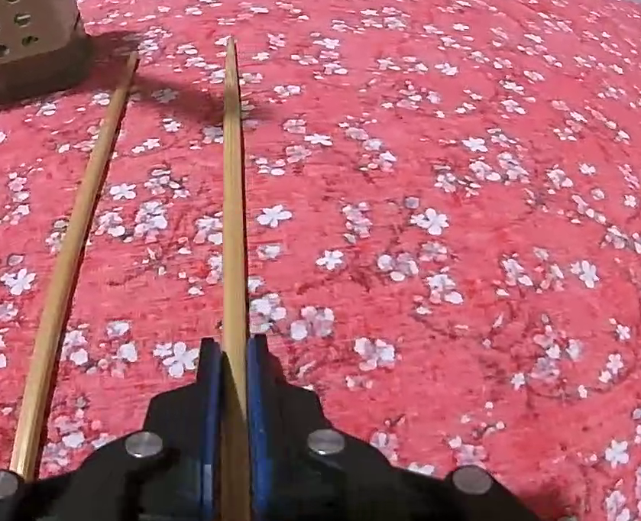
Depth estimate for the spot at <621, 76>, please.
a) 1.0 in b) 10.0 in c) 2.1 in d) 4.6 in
b) 10.0 in
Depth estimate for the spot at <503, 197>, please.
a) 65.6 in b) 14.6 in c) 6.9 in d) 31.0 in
c) 6.9 in
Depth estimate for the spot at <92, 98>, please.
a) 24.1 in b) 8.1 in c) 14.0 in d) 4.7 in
b) 8.1 in
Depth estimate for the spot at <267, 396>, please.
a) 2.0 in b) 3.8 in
b) 3.8 in
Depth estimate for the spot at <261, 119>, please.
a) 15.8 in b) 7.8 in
b) 7.8 in
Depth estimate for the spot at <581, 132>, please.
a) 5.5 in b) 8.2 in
b) 8.2 in
